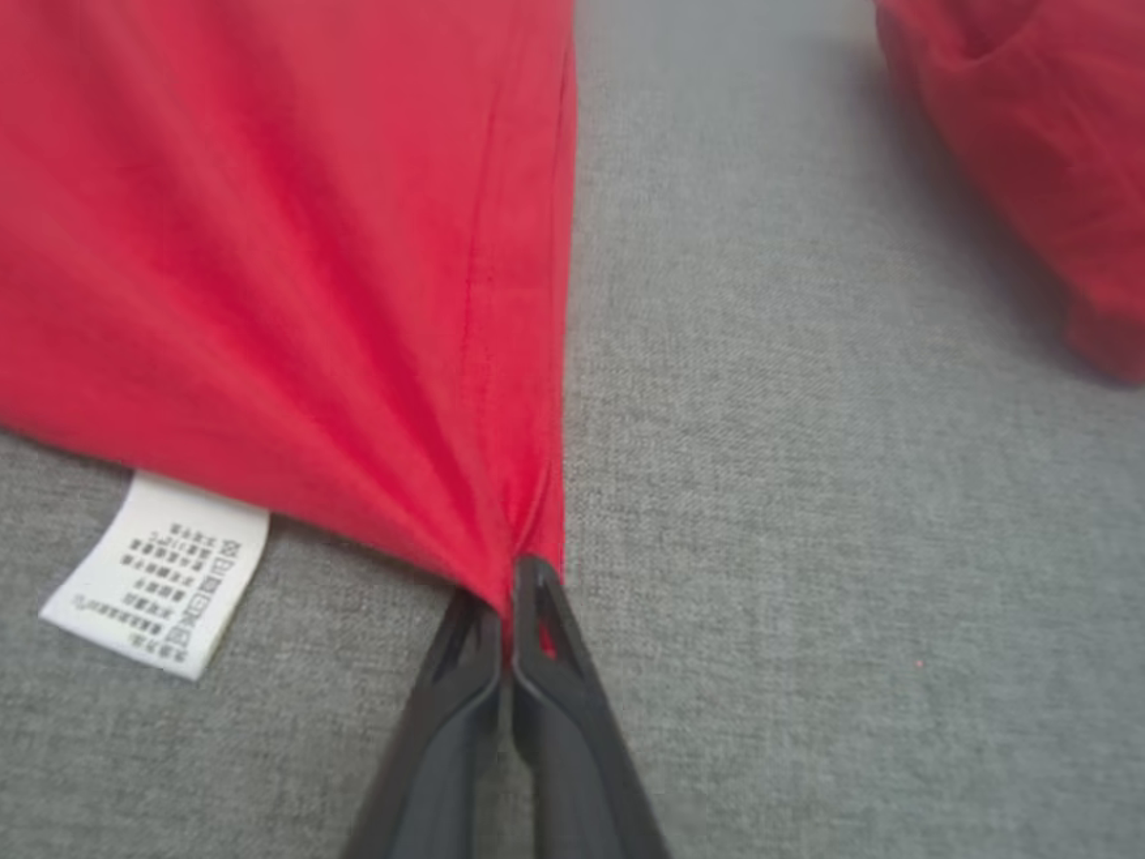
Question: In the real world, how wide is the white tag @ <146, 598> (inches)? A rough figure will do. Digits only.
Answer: 1

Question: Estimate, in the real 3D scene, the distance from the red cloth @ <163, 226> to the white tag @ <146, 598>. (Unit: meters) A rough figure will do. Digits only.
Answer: 0.07

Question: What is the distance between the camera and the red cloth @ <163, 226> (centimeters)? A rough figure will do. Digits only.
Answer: 12

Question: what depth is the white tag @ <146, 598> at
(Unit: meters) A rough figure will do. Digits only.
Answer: 0.10

